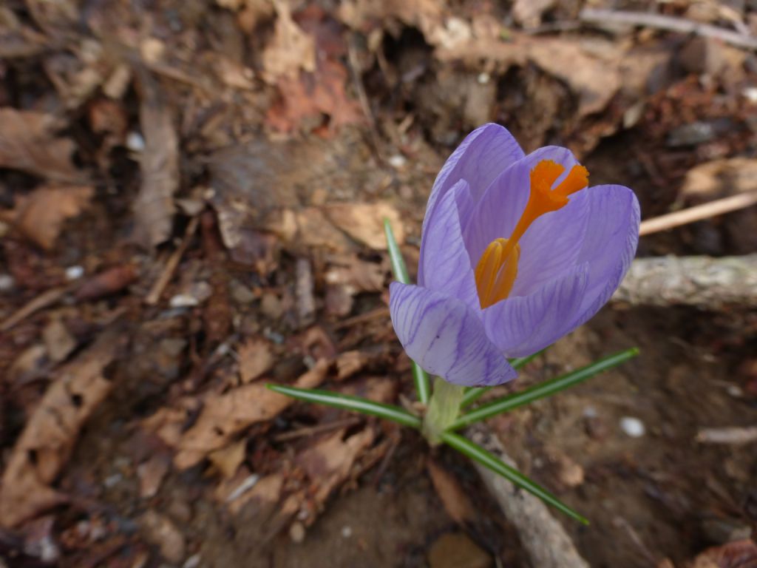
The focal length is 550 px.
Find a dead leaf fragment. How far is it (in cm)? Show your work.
Pixel: (155, 166)
Edges: (155, 81), (155, 245)
Apparent size = 245 - 81 = 164 px
Physical size ≈ 4.7 cm
Depth = focal length × physical size / apparent size = 550 × 4.7 / 164 = 15.8 cm
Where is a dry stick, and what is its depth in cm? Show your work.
Pixel: (171, 264)
Edges: (149, 305), (198, 217)
Apparent size = √((198 - 149)² + (305 - 217)²) = 101 px
Physical size ≈ 2.8 cm
Depth = focal length × physical size / apparent size = 550 × 2.8 / 101 = 15.2 cm
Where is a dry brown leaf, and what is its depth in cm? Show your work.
Pixel: (555, 61)
Edges: (437, 49), (620, 80)
Apparent size = √((620 - 437)² + (80 - 49)²) = 186 px
Physical size ≈ 6.4 cm
Depth = focal length × physical size / apparent size = 550 × 6.4 / 186 = 18.9 cm
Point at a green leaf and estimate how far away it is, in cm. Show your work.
Pixel: (542, 390)
Edges: (449, 427), (637, 350)
Apparent size = √((637 - 449)² + (427 - 350)²) = 203 px
Physical size ≈ 4.2 cm
Depth = focal length × physical size / apparent size = 550 × 4.2 / 203 = 11.4 cm
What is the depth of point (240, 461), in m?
0.128
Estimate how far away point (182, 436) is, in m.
0.128
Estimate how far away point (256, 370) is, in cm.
13.7
